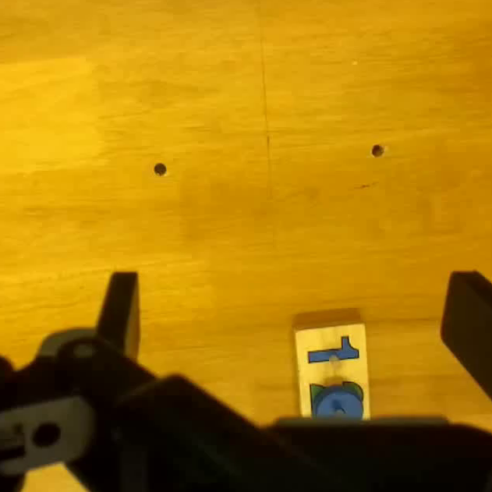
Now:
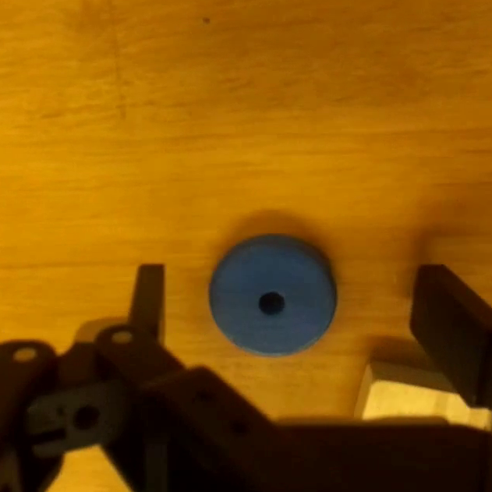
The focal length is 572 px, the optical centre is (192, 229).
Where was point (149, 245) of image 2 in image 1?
[295, 302]
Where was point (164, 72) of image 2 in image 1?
[304, 236]
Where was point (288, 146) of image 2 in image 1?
[351, 262]
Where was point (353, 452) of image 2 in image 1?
on the gripper
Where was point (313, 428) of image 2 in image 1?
on the gripper
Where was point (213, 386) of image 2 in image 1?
on the gripper
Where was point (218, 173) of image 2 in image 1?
[324, 273]
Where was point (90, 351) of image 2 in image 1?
on the gripper
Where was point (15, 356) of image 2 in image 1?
on the gripper
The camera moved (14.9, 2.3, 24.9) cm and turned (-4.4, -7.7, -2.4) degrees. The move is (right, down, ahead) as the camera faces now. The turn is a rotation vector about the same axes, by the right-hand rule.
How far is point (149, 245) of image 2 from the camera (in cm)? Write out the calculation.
Match in image 1: (295, 302)
Lens distortion: small
With the camera's turn undone = (295, 302) rotated by (4.4, 7.7, 2.4) degrees = (373, 265)
Disparity in x = 373 - 149 = 224 px
Pixels from centre = 373 - 192 = 181 px
Depth = (focal length × move right - pixels from centre × move ahead) / disparity = (572 × 14.9 - 181 × 24.9) / 224 = (8522.8 - 4506.9) / 224 = 4015.9 / 224 = 17.9 cm
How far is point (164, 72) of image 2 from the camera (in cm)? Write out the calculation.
Match in image 1: (304, 236)
Lens distortion: small
With the camera's turn undone = (304, 236) rotated by (4.4, 7.7, 2.4) degrees = (387, 198)
Disparity in x = 387 - 164 = 223 px
Pixels from centre = 387 - 192 = 195 px
Depth = (focal length × move right - pixels from centre × move ahead) / disparity = (572 × 14.9 - 195 × 24.9) / 223 = (8522.8 - 4855.5) / 223 = 3667.3 / 223 = 16.4 cm
